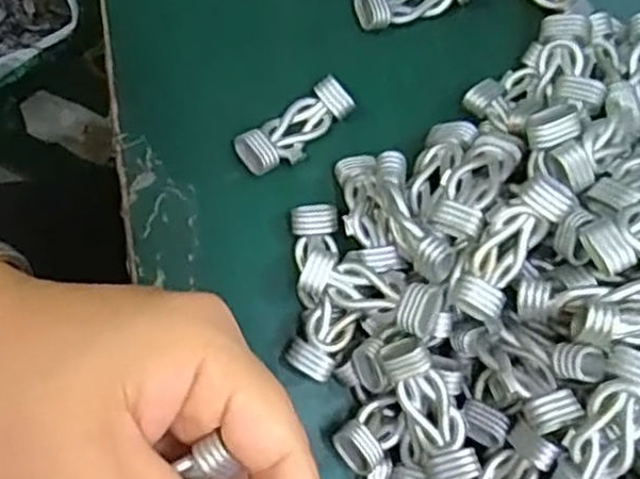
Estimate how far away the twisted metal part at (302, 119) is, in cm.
26.3
